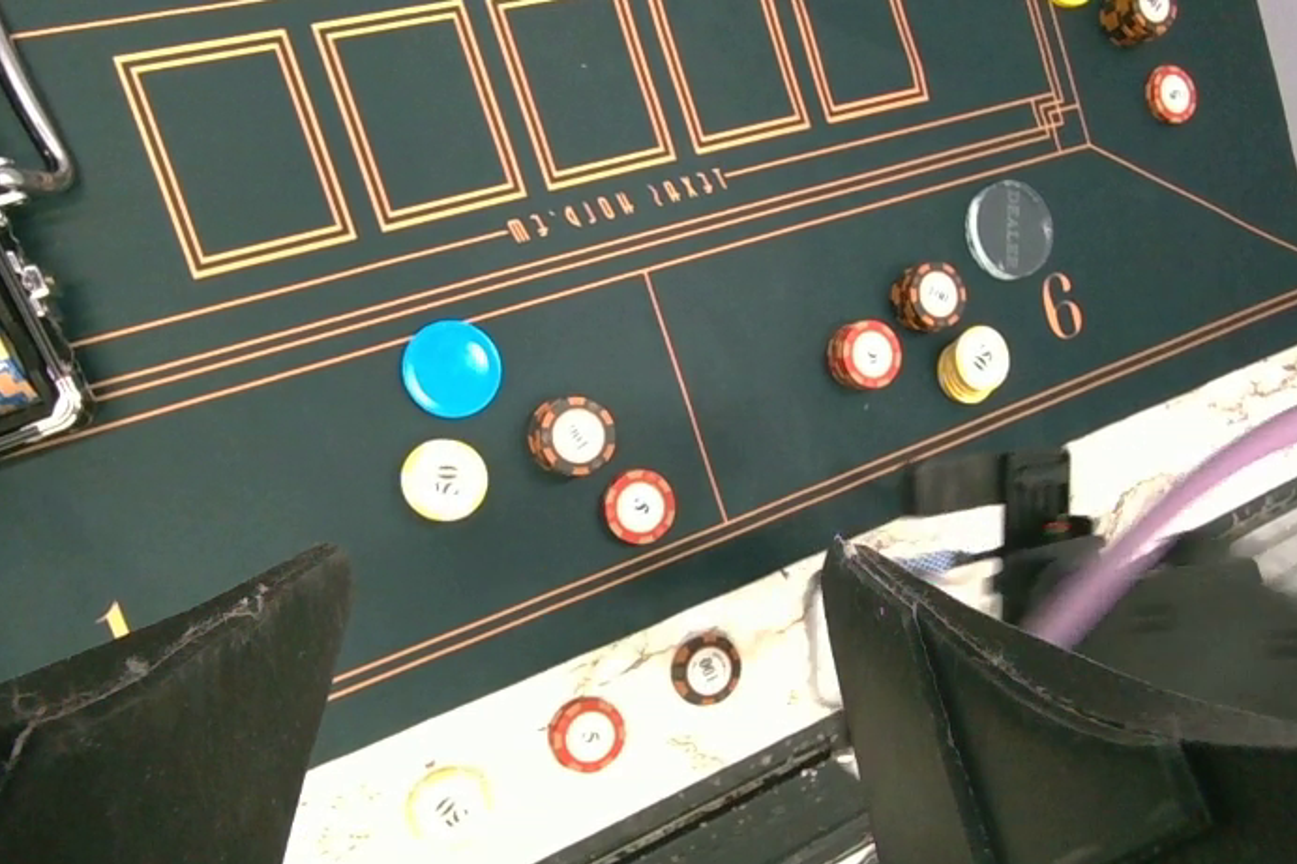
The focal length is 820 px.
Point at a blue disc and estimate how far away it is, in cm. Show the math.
Location: (448, 357)
Opposite edges: (402, 370), (501, 370)
Size in the image = 501 - 402 = 99 px
Real size ≈ 5.0 cm
Distance = focal length * real size / size in the image = 820 * 5.0 / 99 = 41.4 cm
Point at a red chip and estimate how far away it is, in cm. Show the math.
Location: (585, 731)
Opposite edges: (559, 761), (613, 707)
Size in the image = sqrt((613 - 559)^2 + (761 - 707)^2) = 76 px
Real size ≈ 4.0 cm
Distance = focal length * real size / size in the image = 820 * 4.0 / 76 = 43.2 cm
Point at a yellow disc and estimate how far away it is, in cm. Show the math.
Location: (443, 469)
Opposite edges: (402, 480), (488, 480)
Size in the image = 488 - 402 = 86 px
Real size ≈ 4.2 cm
Distance = focal length * real size / size in the image = 820 * 4.2 / 86 = 40.0 cm
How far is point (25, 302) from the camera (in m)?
0.333
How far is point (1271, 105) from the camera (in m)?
0.618
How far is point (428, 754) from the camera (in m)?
0.418
